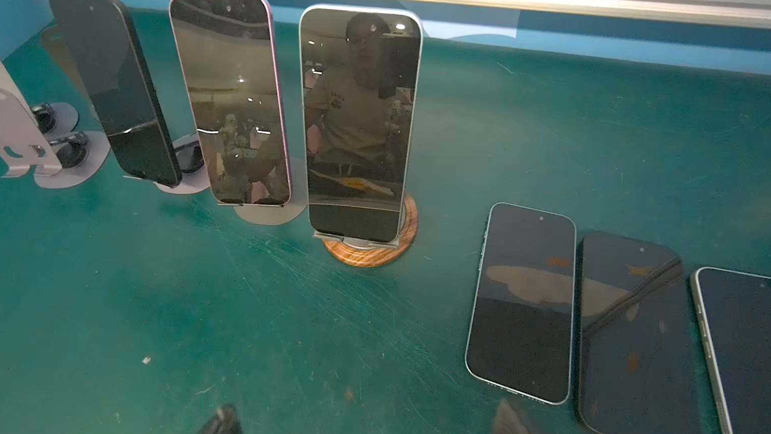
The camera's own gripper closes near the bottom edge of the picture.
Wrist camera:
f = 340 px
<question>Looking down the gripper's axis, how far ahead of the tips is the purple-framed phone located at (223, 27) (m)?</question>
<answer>0.204</answer>
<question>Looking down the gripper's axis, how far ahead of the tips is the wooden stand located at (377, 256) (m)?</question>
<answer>0.193</answer>
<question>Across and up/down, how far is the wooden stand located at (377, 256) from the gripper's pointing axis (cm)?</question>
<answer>right: 1.7; down: 6.8</answer>
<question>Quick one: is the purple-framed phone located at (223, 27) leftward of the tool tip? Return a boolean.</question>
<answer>true</answer>
